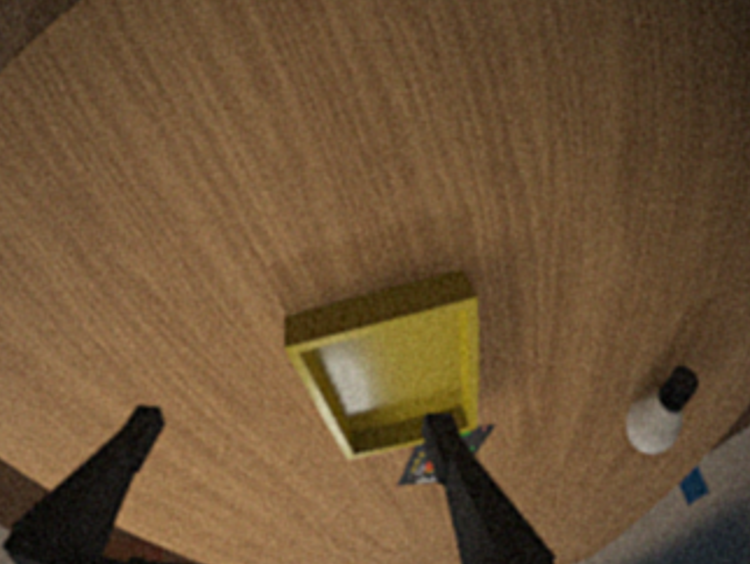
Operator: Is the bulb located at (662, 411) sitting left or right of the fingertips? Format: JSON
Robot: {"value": "right"}
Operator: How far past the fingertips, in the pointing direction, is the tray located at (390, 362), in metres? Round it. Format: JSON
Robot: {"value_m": 0.07}
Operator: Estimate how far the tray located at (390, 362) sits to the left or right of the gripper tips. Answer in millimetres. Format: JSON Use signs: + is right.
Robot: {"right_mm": 41}
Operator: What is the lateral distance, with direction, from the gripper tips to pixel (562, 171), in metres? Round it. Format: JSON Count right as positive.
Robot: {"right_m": 0.10}
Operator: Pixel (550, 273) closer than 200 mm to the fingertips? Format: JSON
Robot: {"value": true}
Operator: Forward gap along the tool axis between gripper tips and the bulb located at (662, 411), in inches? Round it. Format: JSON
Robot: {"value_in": 3}
